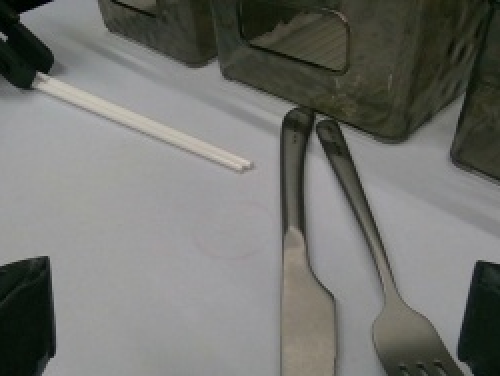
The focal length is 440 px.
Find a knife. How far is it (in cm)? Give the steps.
Position in the image: (307, 321)
Edges: (283, 294), (329, 294)
Apparent size = 329 - 283 = 46 px
Real size ≈ 1.8 cm
Depth = focal length · real size / apparent size = 440 · 1.8 / 46 = 17.2 cm
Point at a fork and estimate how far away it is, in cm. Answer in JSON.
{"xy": [417, 361], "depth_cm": 15.0}
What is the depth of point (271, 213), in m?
0.21
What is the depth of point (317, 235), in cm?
19.9
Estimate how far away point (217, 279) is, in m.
0.19
